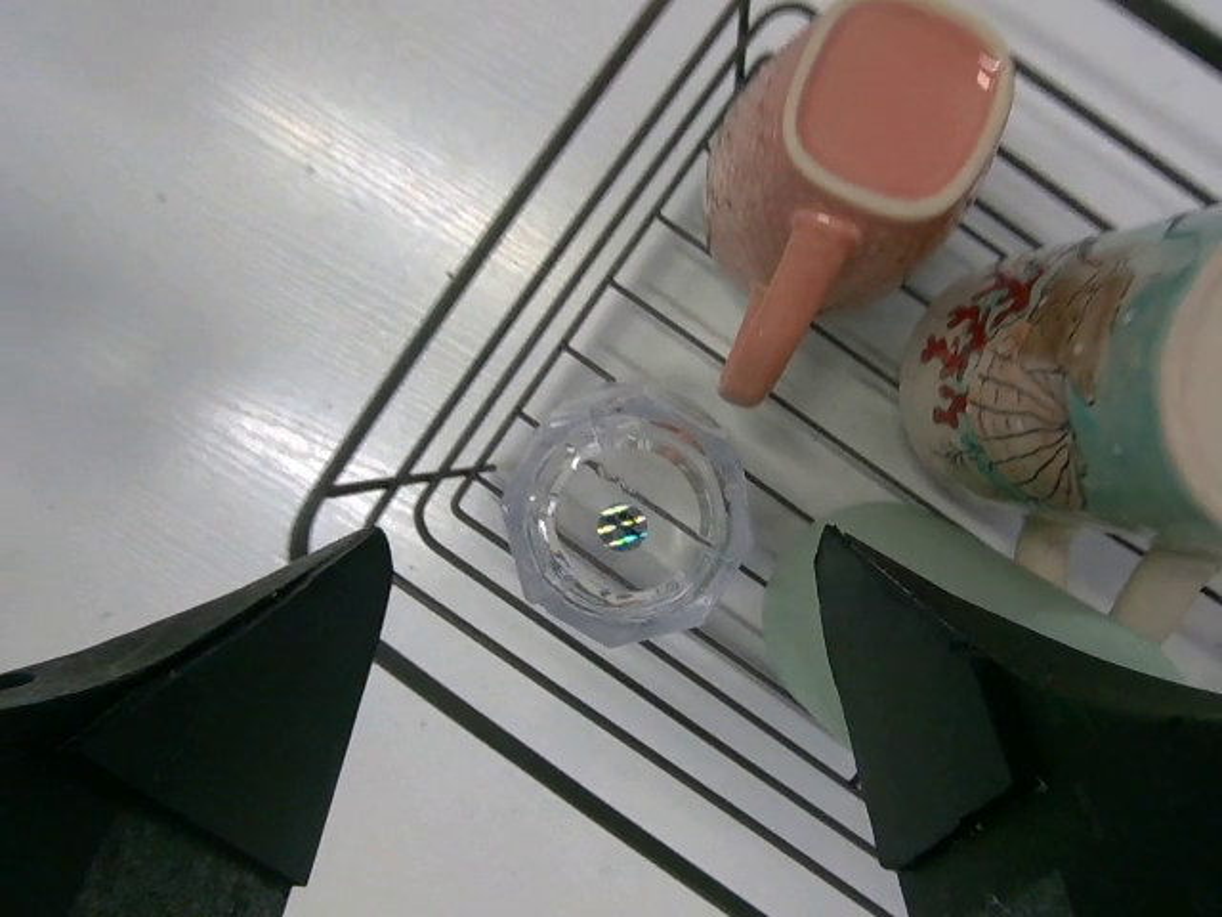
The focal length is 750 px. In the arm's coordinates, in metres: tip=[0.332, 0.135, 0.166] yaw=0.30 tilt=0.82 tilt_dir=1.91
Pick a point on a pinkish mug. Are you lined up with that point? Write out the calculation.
Pinkish mug: at (869, 161)
Spot straight below the gripper: (615, 513)
Gap right in the image ≈ 0.061 m
Gap up in the image ≈ 0.085 m
Image right, in the arm's axes = (cos(yaw), sin(yaw)) = (cos(0.30), sin(0.30)) = (0.955, 0.296)
Image up, in the arm's axes = (-sin(yaw), cos(yaw)) = (-0.296, 0.955)
Move = gap right × image right + gap up × image up = 0.061 × (0.955, 0.296) + 0.085 × (-0.296, 0.955) = (0.033, 0.099) m
Target = tip + move = (0.332, 0.135) + (0.033, 0.099) = (0.365, 0.234) m
Distance to move = √(0.033² + 0.099²) = 0.104 m
Lined up (within 0.02 m)? 0.104 ≥ 0.02, so no
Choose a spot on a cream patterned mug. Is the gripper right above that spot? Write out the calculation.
Cream patterned mug: at (1070, 392)
Spot straight below the gripper: (615, 513)
Gap right in the image ≈ 0.105 m
Gap up in the image ≈ 0.031 m
Image right, in the arm's axes = (cos(yaw), sin(yaw)) = (cos(0.30), sin(0.30)) = (0.955, 0.296)
Image up, in the arm's axes = (-sin(yaw), cos(yaw)) = (-0.296, 0.955)
Move = gap right × image right + gap up × image up = 0.105 × (0.955, 0.296) + 0.031 × (-0.296, 0.955) = (0.091, 0.061) m
Target = tip + move = (0.332, 0.135) + (0.091, 0.061) = (0.423, 0.196) m
Distance to move = √(0.091² + 0.061²) = 0.110 m
Lined up (within 0.02 m)? 0.110 ≥ 0.02, so no
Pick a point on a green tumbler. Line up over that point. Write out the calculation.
Green tumbler: at (799, 616)
Spot straight below the gripper: (615, 513)
Gap right in the image ≈ 0.058 m
Gap up in the image ≈ -0.042 m
Image right, in the arm's axes = (cos(yaw), sin(yaw)) = (cos(0.30), sin(0.30)) = (0.955, 0.296)
Image up, in the arm's axes = (-sin(yaw), cos(yaw)) = (-0.296, 0.955)
Move = gap right × image right + gap up × image up = 0.058 × (0.955, 0.296) + (-0.042) × (-0.296, 0.955) = (0.068, -0.023) m
Target = tip + move = (0.332, 0.135) + (0.068, -0.023) = (0.400, 0.112) m
Distance to move = √(0.068² + (-0.023)²) = 0.072 m
Lined up before the move (within 0.02 m)? 0.072 ≥ 0.02, so no
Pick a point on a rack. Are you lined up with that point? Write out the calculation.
Rack: at (539, 759)
Spot straight below the gripper: (615, 513)
Gap right in the image ≈ -0.040 m
Gap up in the image ≈ -0.120 m
Image right, in the arm's axes = (cos(yaw), sin(yaw)) = (cos(0.30), sin(0.30)) = (0.955, 0.296)
Image up, in the arm's axes = (-sin(yaw), cos(yaw)) = (-0.296, 0.955)
Move = gap right × image right + gap up × image up = -0.040 × (0.955, 0.296) + (-0.120) × (-0.296, 0.955) = (-0.003, -0.126) m
Target = tip + move = (0.332, 0.135) + (-0.003, -0.126) = (0.329, 0.009) m
Distance to move = √((-0.003)² + (-0.126)²) = 0.126 m
Lined up (within 0.02 m)? 0.126 ≥ 0.02, so no
